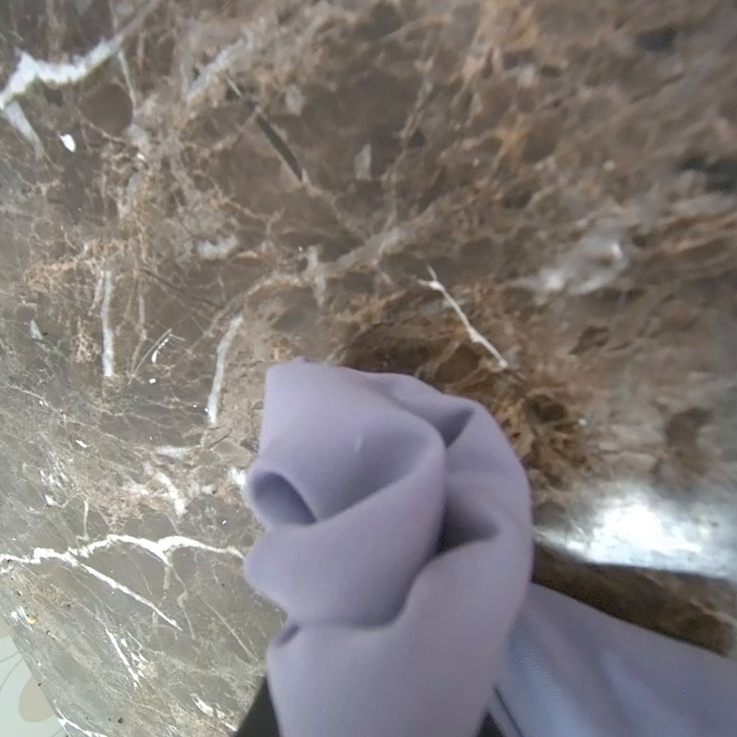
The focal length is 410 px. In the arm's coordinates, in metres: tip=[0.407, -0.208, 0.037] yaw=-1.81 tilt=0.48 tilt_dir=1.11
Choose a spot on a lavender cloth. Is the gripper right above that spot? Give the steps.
Lavender cloth: at (424, 638)
Going straight down, the gripper lands at: (403, 529)
Gap right in the image ≈ 0.020 m
Gap up in the image ≈ 0.021 m, ignoring height (the point only appears below the landing spot because of the viewpoint)
Image right, in the arm's axes = (cos(yaw), sin(yaw)) = (cos(-1.81), sin(-1.81)) = (-0.237, -0.972)
Image up, in the arm's axes = (-sin(yaw), cos(yaw)) = (0.972, -0.237)
Move = gap right * image right + gap up * image up = 0.020 * (-0.237, -0.972) + 0.021 * (0.972, -0.237) = (0.016, -0.024) m
Goal = tip + move = (0.407, -0.208) + (0.016, -0.024) = (0.423, -0.232) m
Distance to move = sqrt(0.016^2 + (-0.024)^2) = 0.029 m
Lined up (within 0.02 m)? 0.029 >= 0.02, so no
